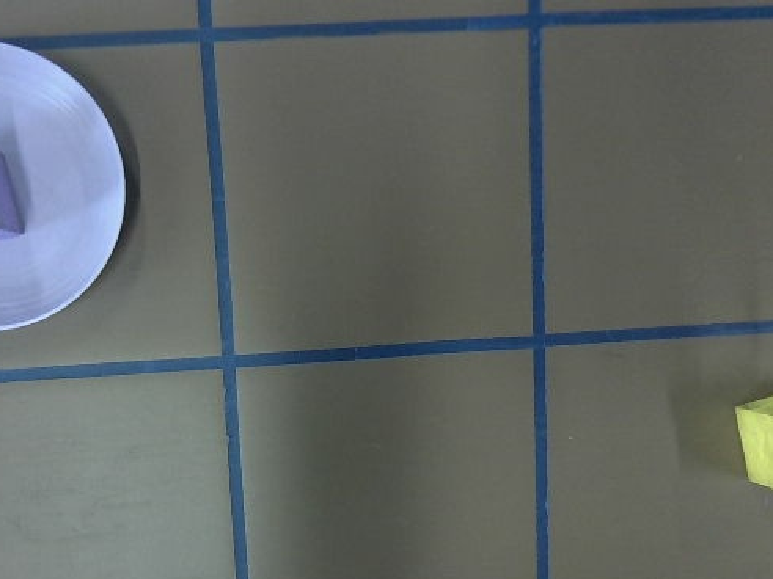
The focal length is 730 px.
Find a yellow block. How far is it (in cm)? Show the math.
Pixel: (759, 419)
Endpoints: (758, 400), (758, 482)
Apparent span = 482 - 400 = 82 px
Physical span ~ 6.5 cm
Depth = focal length * physical span / apparent span = 730 * 6.5 / 82 = 57.9 cm
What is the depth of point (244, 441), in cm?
56.1
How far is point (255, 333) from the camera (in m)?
0.553
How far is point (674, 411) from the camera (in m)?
0.572
